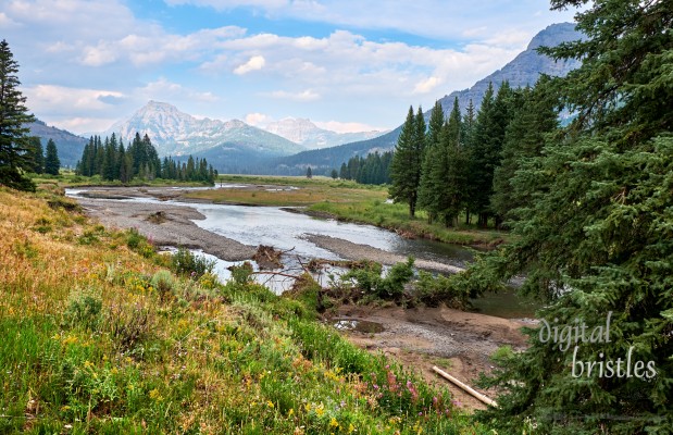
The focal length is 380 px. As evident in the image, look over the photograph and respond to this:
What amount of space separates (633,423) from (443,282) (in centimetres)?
1570

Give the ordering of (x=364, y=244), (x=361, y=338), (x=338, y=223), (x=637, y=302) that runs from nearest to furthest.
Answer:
(x=637, y=302)
(x=361, y=338)
(x=364, y=244)
(x=338, y=223)

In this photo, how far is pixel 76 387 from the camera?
420cm

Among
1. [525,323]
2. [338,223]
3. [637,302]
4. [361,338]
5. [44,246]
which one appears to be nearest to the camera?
[637,302]

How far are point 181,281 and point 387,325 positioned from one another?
29.5 ft

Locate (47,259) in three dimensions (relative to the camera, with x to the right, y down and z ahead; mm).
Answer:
(-7312, 1058, 9531)

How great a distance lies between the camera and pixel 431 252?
1411 inches

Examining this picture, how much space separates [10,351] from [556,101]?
28.0 ft

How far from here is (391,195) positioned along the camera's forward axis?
59031 millimetres

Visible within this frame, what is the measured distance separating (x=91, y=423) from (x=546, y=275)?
610 centimetres

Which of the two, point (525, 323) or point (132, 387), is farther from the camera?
point (525, 323)

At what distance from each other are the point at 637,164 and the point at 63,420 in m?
6.92

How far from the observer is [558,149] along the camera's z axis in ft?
18.0

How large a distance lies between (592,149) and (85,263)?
36.5 feet

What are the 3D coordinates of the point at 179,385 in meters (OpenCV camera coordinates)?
(-2.01, 2.15, 4.84)

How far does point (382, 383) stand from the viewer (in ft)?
28.2

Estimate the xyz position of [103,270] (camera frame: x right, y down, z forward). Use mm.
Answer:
(-5757, 1305, 9328)

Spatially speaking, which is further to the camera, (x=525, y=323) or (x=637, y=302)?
(x=525, y=323)

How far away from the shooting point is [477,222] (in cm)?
4931

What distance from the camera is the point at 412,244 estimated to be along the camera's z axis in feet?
133

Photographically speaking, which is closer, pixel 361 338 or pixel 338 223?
pixel 361 338

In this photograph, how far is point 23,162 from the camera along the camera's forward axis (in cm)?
3388

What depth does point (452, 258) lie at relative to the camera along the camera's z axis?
33594 millimetres
